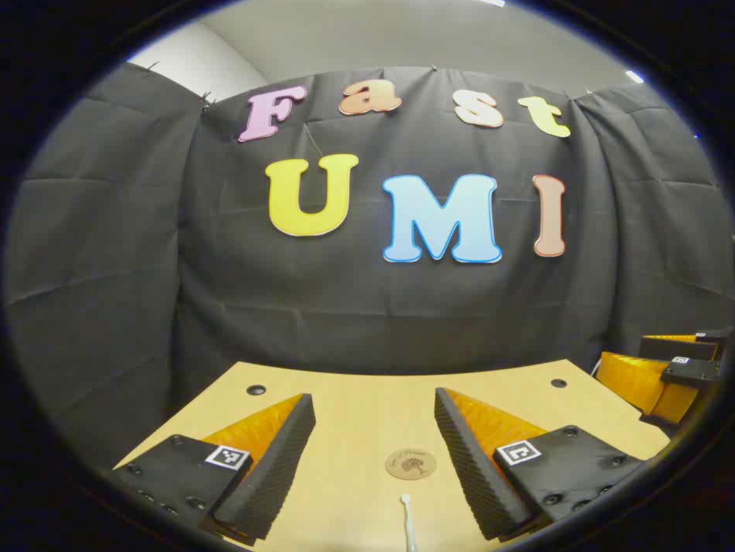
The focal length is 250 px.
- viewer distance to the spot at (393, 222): 82.7 cm
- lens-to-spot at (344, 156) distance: 82.1 cm
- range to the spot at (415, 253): 80.4 cm
